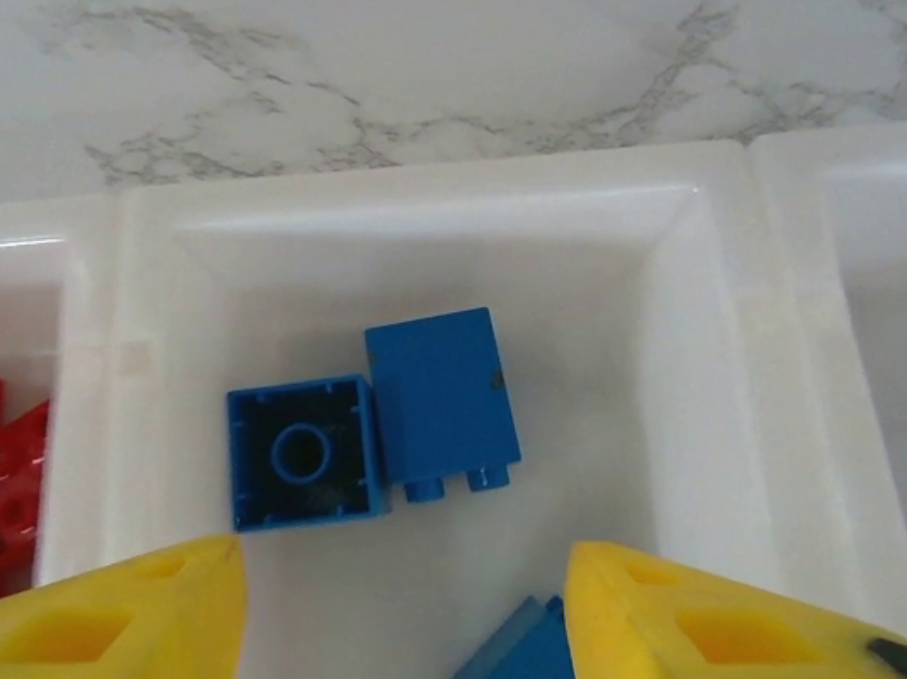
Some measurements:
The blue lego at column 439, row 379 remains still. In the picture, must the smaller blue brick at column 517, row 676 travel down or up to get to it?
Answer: up
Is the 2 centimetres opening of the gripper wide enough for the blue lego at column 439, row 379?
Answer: no
